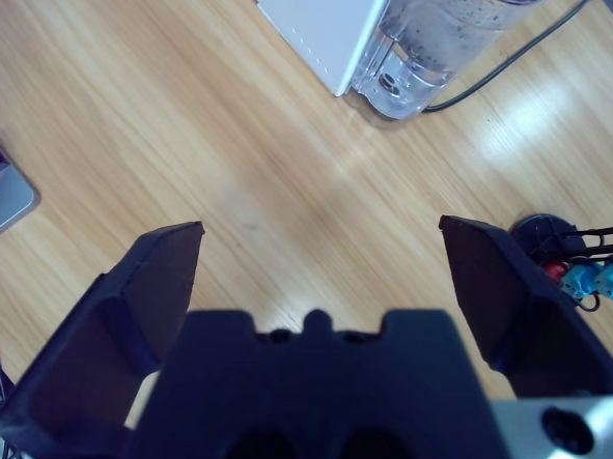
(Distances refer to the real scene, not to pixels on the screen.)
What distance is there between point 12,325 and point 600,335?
1.893ft

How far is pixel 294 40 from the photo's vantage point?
1.014 ft

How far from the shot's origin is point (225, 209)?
0.289m

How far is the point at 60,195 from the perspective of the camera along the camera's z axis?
27.0cm

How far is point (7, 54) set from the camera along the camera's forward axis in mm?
281

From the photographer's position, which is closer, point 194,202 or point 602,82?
point 194,202

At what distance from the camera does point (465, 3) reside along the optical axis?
17.1cm

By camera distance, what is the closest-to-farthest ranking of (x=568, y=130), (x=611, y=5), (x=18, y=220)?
(x=18, y=220) → (x=568, y=130) → (x=611, y=5)

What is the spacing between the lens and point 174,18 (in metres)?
0.308

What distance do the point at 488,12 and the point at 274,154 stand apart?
19.4 cm

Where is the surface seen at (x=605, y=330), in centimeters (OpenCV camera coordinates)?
(34.0, 11.5, 32.9)

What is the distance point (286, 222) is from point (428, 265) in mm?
151

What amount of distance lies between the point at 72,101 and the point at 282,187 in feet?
0.663

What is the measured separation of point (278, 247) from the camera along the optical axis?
0.291 meters

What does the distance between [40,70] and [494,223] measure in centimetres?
46.7

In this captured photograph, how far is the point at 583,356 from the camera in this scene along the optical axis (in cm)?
5.8

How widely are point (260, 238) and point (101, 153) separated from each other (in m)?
0.159

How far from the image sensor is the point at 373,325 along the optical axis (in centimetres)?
29.3

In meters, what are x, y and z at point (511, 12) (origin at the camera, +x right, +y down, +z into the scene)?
(0.116, -0.123, 0.171)

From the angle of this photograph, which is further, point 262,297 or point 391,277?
point 391,277

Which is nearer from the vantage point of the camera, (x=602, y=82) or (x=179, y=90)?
(x=179, y=90)

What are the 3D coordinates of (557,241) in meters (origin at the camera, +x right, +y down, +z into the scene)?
(0.270, 0.013, 0.320)

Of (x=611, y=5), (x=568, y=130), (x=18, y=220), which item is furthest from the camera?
(x=611, y=5)
